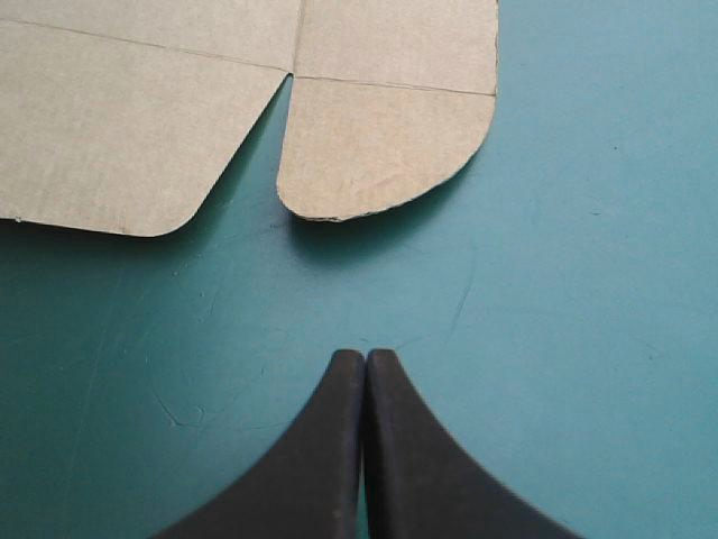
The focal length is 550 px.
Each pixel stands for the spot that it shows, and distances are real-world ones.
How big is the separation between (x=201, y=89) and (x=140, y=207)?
0.062 meters

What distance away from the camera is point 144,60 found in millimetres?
256

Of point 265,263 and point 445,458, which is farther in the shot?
point 265,263

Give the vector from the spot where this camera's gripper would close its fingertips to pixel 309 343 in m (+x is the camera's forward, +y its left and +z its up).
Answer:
(0.094, 0.020, -0.007)

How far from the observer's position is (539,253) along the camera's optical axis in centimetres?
22.8

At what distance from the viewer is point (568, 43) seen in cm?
26.3

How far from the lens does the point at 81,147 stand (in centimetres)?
23.8

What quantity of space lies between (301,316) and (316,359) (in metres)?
0.018

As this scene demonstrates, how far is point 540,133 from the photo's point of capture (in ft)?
0.806

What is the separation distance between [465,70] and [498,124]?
30 mm

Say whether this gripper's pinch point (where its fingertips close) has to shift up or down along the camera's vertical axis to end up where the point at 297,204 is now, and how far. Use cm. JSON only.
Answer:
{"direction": "up", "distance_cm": 4.8}

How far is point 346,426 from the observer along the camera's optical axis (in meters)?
0.087

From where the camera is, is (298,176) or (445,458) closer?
(445,458)

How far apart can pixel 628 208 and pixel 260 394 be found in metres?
0.169

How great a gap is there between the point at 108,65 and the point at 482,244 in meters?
0.186

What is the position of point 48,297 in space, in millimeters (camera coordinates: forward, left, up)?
(219, 121, -21)

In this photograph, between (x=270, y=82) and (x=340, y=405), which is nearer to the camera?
(x=340, y=405)

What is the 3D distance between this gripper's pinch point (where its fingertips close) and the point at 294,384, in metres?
0.094

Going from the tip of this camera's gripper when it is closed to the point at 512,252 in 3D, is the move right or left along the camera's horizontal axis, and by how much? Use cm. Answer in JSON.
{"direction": "right", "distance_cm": 6.2}

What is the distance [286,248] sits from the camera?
0.230 m

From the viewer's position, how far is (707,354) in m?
0.214

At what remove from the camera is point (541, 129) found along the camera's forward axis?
0.246 m

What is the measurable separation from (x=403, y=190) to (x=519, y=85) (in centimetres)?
8.0

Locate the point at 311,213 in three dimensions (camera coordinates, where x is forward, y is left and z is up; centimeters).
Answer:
(22.0, 1.8, 1.2)

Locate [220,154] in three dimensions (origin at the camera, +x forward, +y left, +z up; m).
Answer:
(0.238, 0.059, 0.038)
